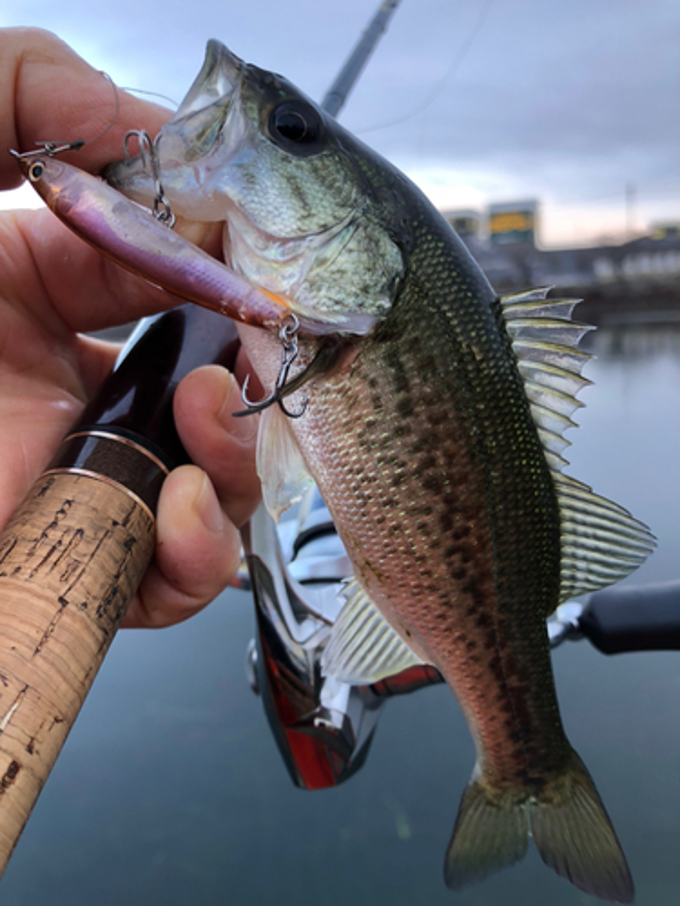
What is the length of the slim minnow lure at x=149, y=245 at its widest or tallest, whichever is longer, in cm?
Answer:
5.9cm, roughly.
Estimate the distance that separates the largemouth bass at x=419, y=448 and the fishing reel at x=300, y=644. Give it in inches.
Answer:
My estimate is 4.0in.
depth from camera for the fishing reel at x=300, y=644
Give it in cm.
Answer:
That's 24.6cm.
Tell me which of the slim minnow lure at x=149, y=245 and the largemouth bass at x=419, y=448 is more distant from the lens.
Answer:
It would be the largemouth bass.
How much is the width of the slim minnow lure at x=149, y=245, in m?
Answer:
The slim minnow lure at x=149, y=245: about 0.009m.
